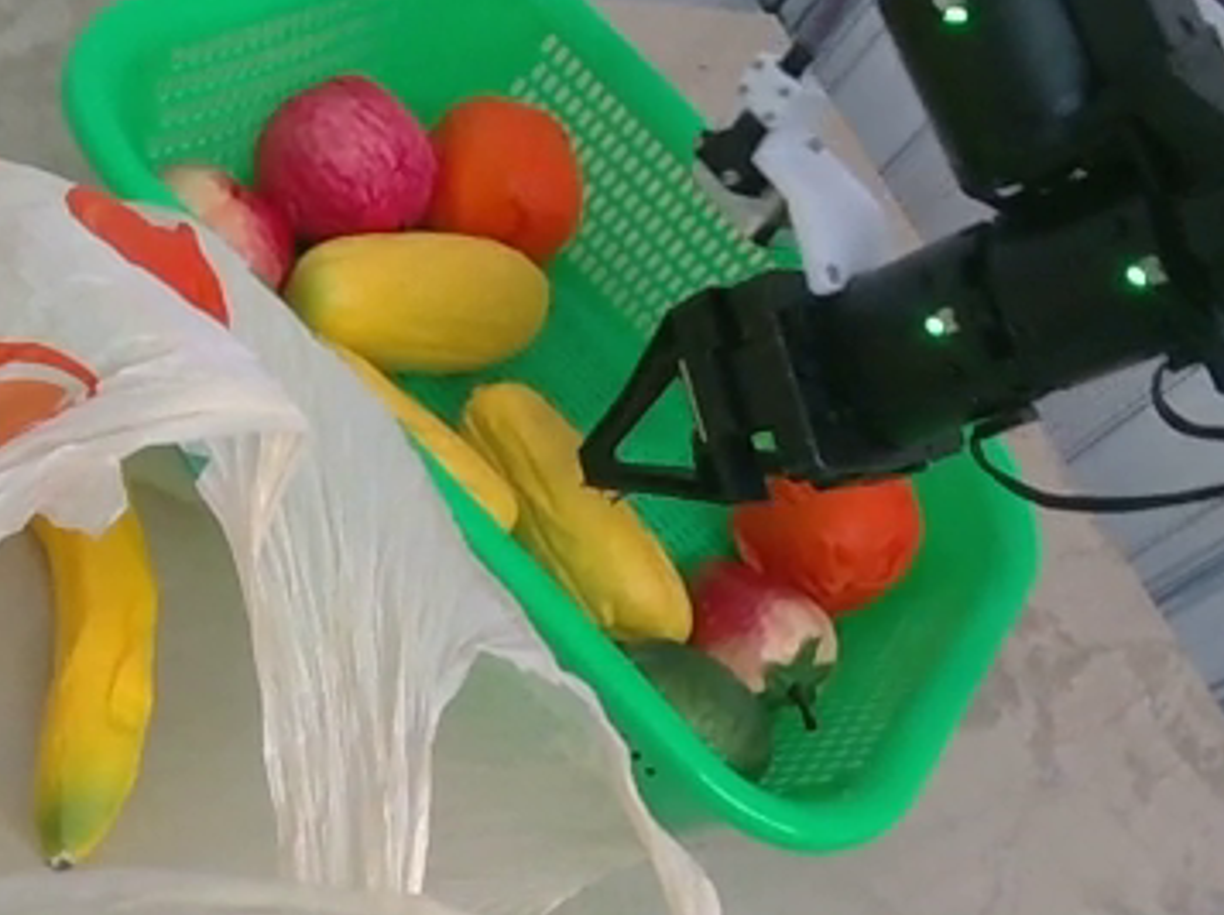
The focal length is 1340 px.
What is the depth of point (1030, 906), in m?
0.596
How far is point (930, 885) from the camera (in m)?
0.571
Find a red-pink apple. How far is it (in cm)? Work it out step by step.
Position in the image: (344, 159)
Endpoints: (255, 168), (429, 146)
Apparent size = √((429 - 255)² + (168 - 146)²) = 175 px
True size ≈ 6.8 cm
Depth = focal length · true size / apparent size = 1340 · 6.8 / 175 = 52.1 cm
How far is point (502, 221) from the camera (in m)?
0.555
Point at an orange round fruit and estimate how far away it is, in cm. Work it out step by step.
Position in the image: (509, 166)
Endpoints: (435, 150), (584, 202)
Apparent size = √((584 - 435)² + (202 - 150)²) = 158 px
True size ≈ 6.6 cm
Depth = focal length · true size / apparent size = 1340 · 6.6 / 158 = 56.0 cm
